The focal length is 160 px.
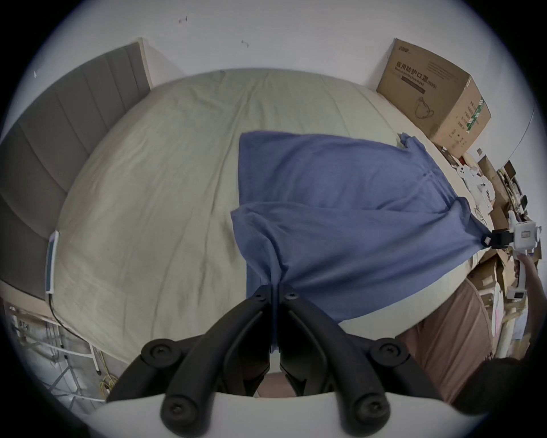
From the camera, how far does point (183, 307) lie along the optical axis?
0.153 m

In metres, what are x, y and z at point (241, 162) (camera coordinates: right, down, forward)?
(-0.055, -0.096, 0.258)

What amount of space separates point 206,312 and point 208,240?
0.089 metres

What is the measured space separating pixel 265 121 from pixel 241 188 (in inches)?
8.19

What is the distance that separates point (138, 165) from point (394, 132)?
2.461ft

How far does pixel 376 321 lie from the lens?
0.164 m

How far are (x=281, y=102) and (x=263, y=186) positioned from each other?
1.093 ft

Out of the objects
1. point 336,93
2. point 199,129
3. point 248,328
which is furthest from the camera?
point 336,93

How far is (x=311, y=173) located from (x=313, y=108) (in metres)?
0.295

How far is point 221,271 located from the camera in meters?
0.178

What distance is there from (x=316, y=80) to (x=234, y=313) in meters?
0.933

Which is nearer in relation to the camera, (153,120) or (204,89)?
(153,120)

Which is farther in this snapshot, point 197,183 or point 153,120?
point 153,120

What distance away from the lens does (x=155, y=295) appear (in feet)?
0.501

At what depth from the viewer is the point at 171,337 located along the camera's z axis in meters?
0.133

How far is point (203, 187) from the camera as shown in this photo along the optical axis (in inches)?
9.07

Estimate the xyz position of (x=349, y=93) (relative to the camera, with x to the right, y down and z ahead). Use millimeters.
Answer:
(356, -594, 552)

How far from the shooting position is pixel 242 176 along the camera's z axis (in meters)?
0.245

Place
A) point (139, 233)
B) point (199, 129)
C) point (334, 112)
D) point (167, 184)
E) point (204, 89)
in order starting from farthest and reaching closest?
point (204, 89), point (334, 112), point (199, 129), point (167, 184), point (139, 233)

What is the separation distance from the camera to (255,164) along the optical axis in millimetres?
255

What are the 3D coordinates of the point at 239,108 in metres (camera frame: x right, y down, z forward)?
(-0.090, -0.295, 0.359)

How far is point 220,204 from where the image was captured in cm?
21.9

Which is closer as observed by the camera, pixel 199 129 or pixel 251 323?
pixel 251 323
